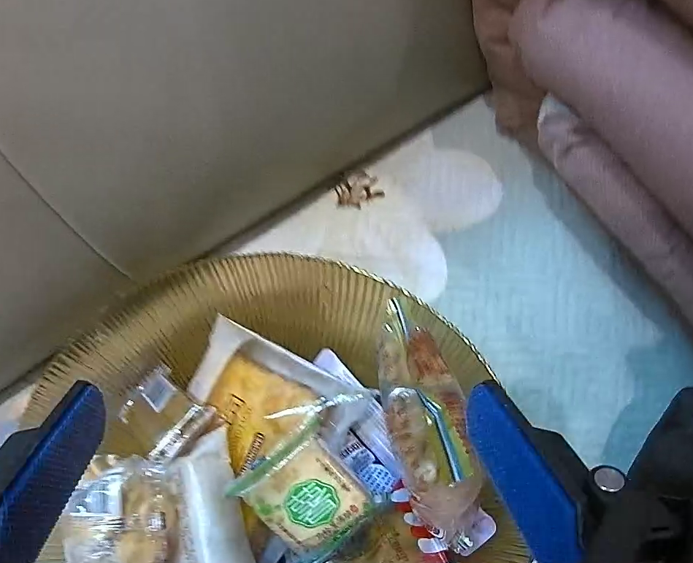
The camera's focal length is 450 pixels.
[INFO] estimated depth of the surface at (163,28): 6.5 in
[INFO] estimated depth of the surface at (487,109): 12.1 in
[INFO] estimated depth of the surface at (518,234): 10.9 in
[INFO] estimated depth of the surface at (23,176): 6.8 in
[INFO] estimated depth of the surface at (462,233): 10.9 in
